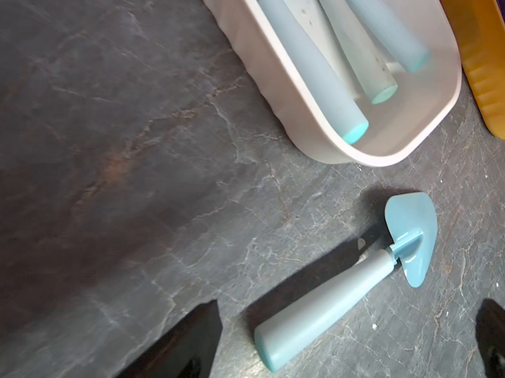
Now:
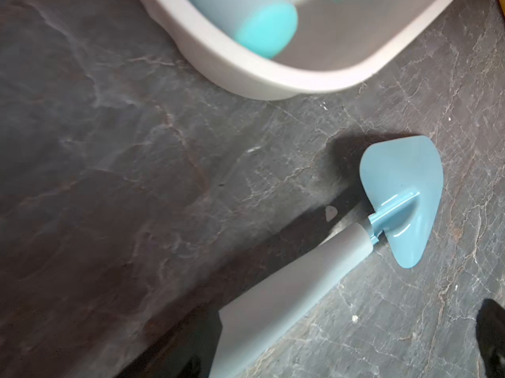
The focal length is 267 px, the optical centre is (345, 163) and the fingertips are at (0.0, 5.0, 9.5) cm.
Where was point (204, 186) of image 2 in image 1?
[287, 217]
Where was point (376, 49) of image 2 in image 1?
[406, 141]
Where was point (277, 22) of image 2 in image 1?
[361, 128]
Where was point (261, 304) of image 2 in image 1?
[316, 303]
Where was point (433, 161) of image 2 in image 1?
[430, 211]
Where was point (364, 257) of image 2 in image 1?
[383, 277]
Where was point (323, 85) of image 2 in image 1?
[376, 162]
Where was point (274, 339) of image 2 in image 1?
[321, 332]
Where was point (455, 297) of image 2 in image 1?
[446, 322]
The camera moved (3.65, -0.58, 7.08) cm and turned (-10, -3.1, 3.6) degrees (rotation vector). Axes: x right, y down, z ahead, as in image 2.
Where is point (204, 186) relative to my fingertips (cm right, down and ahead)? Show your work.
In image 1: (287, 217)
Lens distortion: small
Corrected for the turn = (287, 217) rotated by (10, 3.1, -3.6) degrees = (305, 172)
Disparity in x = 305 − 204 = 101 px
Pixels from centre = 305 − 345 = -40 px
Depth = (focal length × move right − pixels from centre × move ahead) ÷ disparity = (267 × 3.65 − (-40) × 7.08) ÷ 101 = (974.55 − (-283.2)) ÷ 101 = 1257.75 ÷ 101 = 12.5 cm
Right of the camera = (x − centre x) × depth ÷ focal length = (204 − 345) × 12.5 ÷ 267 = -6.6 cm
Down from the camera = (y − centre y) × depth ÷ focal length = (186 − 163) × 12.5 ÷ 267 = 1.1 cm
Offset = (right, down, depth) − fingertips = (-6.6, 1.1, 12.5) − (0.0, 5.0, 9.5) = (-6.6, -3.9, 3.0) cm
Between the fingers? no
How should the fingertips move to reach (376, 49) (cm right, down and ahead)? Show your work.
In image 1: (406, 141)
Lens distortion: small
Corrected for the turn = (406, 141) rotated by (10, 3.1, -3.6) degrees = (421, 88)
Disparity in x = 421 − 376 = 45 px
Pixels from centre = 421 − 345 = 76 px
Depth = (focal length × move right − pixels from centre × move ahead) ÷ disparity = (267 × 3.65 − 76 × 7.08) ÷ 45 = (974.55 − 538.08) ÷ 45 = 436.47 ÷ 45 = 9.7 cm
Right of the camera ≈ 1.1 cm
Down from the camera ≈ -3.9 cm
Offset = (right, down, depth) − fingertips = (1.1, -3.9, 9.7) − (0.0, 5.0, 9.5) = (1.1, -8.9, 0.2) cm
Between the fingers? no
